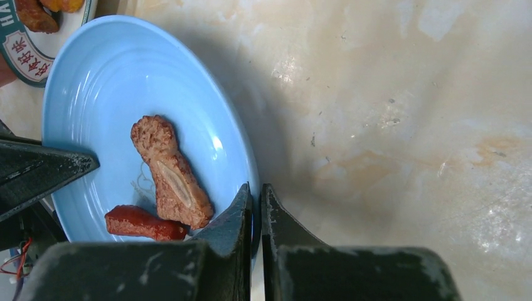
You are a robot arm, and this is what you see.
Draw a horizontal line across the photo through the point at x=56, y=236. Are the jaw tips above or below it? above
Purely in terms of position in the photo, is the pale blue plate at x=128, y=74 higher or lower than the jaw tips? higher
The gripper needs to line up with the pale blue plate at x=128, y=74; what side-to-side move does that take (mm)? left 90
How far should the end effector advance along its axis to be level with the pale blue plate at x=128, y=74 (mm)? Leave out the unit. 78
